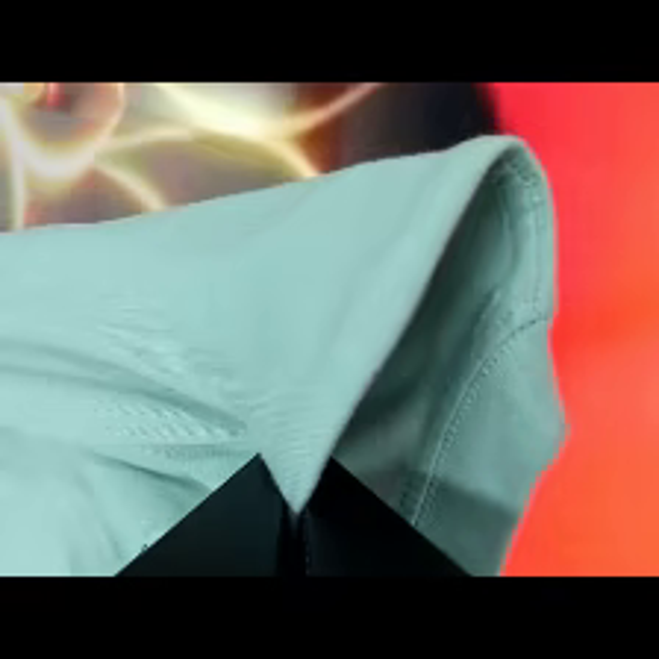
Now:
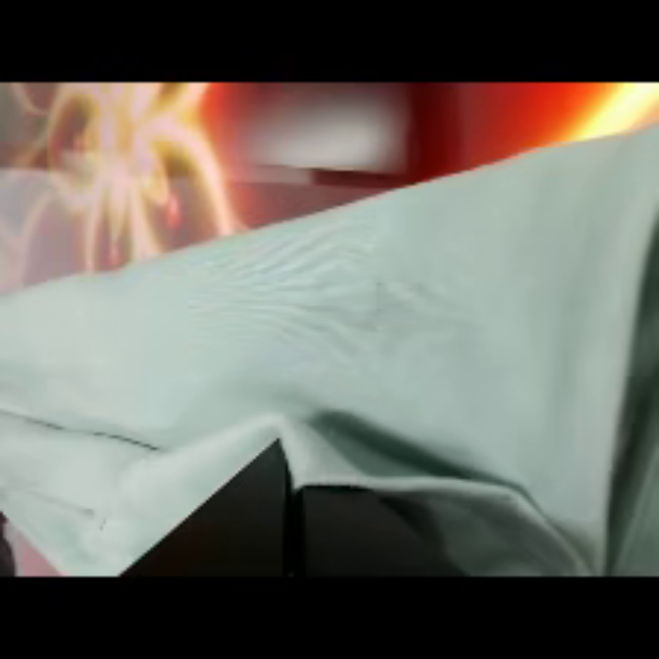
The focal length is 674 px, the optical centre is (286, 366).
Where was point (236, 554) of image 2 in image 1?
on the gripper
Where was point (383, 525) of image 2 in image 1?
on the gripper
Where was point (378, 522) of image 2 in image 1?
on the gripper
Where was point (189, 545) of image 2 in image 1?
on the gripper
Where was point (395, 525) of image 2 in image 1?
on the gripper
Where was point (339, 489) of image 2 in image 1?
on the gripper
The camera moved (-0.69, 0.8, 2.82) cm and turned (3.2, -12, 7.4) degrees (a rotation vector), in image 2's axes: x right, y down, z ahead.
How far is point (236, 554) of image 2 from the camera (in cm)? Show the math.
Match in image 1: it moves with the camera, so can't triangulate
Depth: about 13.0 cm
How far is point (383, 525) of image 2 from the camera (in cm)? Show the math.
Match in image 1: it moves with the camera, so can't triangulate
Depth: about 14.1 cm
